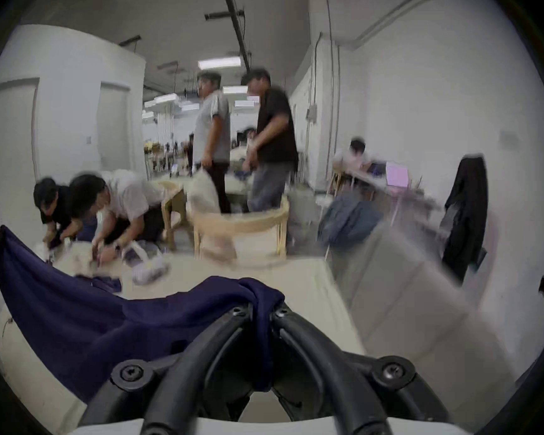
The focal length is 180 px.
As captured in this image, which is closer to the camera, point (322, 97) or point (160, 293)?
point (160, 293)

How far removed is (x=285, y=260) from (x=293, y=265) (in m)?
0.050

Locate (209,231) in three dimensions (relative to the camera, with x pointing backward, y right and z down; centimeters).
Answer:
(-75.3, -27.7, 6.2)

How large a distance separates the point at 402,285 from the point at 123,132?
13.482 ft

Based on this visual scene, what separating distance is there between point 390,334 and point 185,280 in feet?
2.379

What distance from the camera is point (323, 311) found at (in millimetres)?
558

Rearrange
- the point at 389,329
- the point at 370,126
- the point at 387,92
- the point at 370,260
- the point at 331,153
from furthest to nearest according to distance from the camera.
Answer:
the point at 331,153, the point at 370,126, the point at 387,92, the point at 370,260, the point at 389,329

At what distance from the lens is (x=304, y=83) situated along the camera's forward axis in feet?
10.637

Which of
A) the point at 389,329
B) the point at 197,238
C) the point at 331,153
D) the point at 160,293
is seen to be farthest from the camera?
the point at 331,153

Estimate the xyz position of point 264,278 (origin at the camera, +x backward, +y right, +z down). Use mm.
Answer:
(-707, -28, 249)

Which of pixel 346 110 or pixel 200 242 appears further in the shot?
pixel 346 110

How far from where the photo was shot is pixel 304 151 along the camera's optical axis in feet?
12.141

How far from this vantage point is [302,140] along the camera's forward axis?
3807 mm

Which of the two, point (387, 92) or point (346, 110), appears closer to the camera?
point (387, 92)

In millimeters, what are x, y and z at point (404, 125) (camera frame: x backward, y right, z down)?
(-1506, 1527, -1057)

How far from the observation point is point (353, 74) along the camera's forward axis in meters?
2.348

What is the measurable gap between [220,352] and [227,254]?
2.688 ft

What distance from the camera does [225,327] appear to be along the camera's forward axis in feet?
0.232

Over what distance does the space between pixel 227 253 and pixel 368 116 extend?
2.779 metres

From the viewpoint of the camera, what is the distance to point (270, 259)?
2.699 feet

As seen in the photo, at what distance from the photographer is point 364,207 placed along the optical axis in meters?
0.487

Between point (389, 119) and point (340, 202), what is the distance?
6.928 feet

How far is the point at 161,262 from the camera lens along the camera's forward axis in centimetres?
71.8
